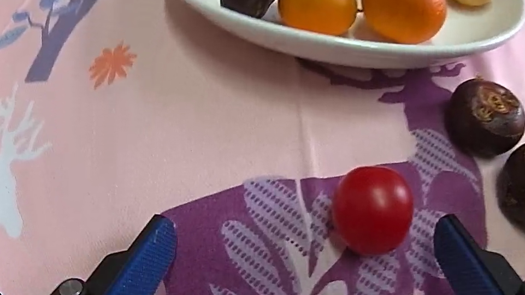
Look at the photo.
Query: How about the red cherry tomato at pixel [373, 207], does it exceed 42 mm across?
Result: No
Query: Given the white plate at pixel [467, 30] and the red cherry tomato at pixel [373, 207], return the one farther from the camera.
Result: The white plate
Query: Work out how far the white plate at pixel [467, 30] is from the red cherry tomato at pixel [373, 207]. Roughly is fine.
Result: 15 cm
